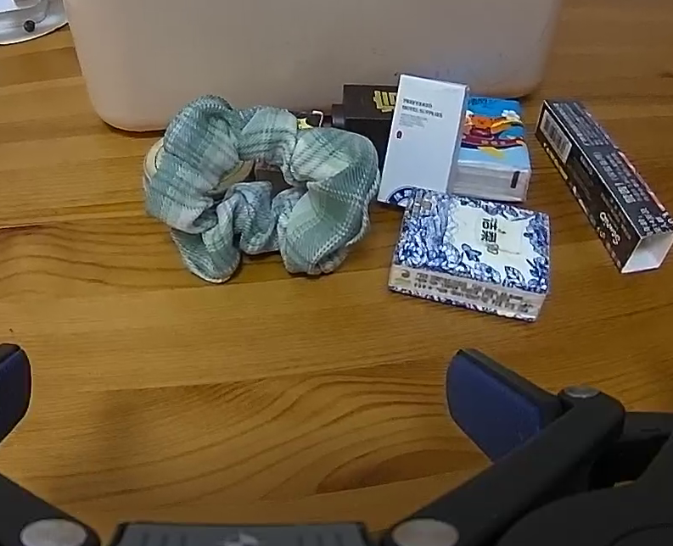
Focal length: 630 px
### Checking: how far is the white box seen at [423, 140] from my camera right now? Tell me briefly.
Estimated at 28.2 centimetres.

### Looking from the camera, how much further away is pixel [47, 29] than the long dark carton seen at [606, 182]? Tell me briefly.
Roughly 14.2 centimetres.

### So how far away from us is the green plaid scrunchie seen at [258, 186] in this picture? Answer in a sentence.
It's roughly 25.8 centimetres from the lens.

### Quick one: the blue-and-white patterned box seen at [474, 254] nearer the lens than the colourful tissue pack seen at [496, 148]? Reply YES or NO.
YES

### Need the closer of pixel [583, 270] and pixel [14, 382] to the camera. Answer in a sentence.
Pixel [14, 382] is closer.

